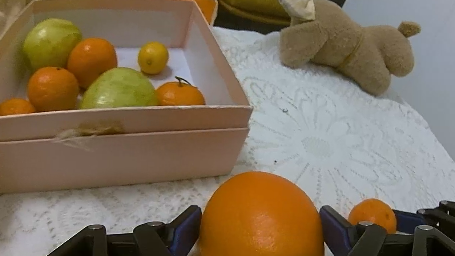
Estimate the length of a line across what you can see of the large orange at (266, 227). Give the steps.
Actual size ≈ 5.7 cm
Edge pixels: (200, 226), (321, 229)
Size in pixels = sqrt((321 - 200)^2 + (229 - 226)^2) = 121 px
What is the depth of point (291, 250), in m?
0.108
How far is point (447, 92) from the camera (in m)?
0.566
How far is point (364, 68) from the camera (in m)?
0.387
